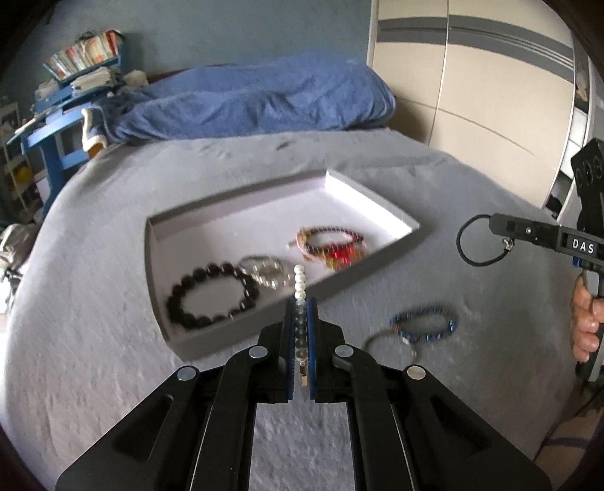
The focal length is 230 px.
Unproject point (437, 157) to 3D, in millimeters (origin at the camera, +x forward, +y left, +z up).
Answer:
(667, -473, 320)

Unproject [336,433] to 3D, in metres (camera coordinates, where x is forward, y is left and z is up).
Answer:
(0.122, -0.024, -0.126)

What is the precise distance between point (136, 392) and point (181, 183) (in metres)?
0.385

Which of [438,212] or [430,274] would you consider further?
[438,212]

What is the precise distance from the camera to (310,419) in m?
0.131

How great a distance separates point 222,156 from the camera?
52.2 centimetres

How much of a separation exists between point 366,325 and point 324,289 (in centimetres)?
5.1

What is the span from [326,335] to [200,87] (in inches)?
45.79

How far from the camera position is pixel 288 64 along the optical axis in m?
0.900

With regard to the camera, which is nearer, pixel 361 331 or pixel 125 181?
pixel 361 331

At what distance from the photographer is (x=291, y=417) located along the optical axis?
0.432 feet

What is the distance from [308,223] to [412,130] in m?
1.592

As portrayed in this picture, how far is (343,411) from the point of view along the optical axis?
0.135 metres

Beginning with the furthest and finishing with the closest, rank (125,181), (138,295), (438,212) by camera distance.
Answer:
(125,181) → (438,212) → (138,295)

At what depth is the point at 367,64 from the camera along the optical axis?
1.497 meters

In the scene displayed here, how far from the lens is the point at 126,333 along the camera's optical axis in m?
0.163

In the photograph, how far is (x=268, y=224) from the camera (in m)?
0.302

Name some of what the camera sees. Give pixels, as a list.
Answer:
- pearl bracelet [299,281]
- silver bangle [381,338]
